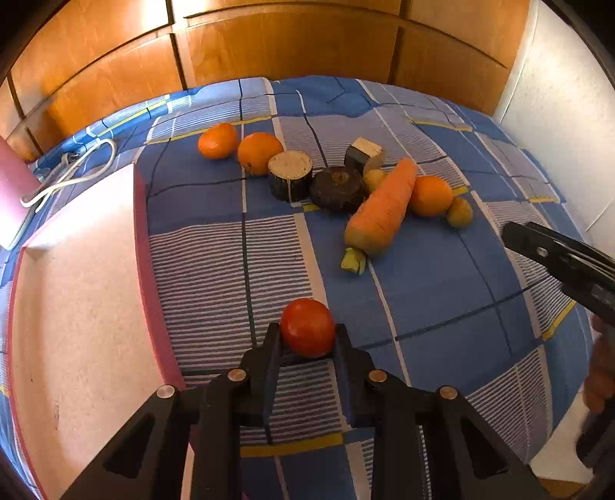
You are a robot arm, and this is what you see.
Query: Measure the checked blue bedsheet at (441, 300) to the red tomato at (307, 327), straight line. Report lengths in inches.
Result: Approximately 3.8 in.
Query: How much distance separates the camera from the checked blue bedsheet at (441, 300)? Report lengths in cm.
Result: I'd estimate 14.0 cm.
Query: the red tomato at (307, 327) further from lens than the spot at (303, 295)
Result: no
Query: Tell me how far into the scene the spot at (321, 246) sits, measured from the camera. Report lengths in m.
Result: 0.160 m or so.
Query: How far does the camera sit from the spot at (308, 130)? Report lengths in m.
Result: That's 0.233 m.
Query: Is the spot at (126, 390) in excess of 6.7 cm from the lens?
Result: yes
